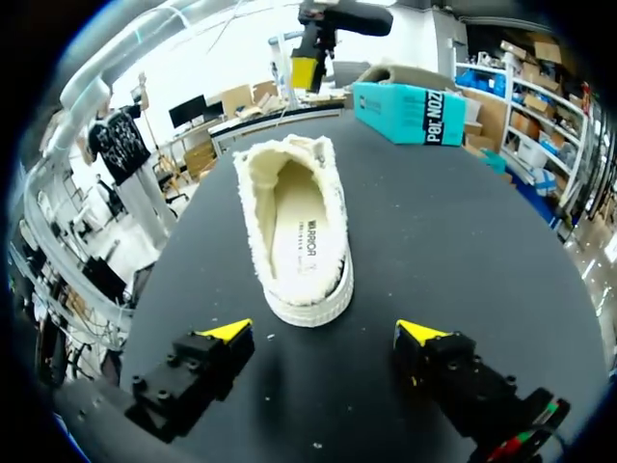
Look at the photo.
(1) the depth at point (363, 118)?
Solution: About 21.7 in
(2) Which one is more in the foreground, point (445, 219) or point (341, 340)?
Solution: Point (341, 340)
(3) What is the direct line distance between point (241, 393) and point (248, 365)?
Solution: About 1.0 in
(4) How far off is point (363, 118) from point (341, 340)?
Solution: About 25.5 in
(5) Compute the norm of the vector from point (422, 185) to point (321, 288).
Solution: About 10.0 in
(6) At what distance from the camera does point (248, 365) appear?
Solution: About 5.4 in
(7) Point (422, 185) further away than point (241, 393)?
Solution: Yes
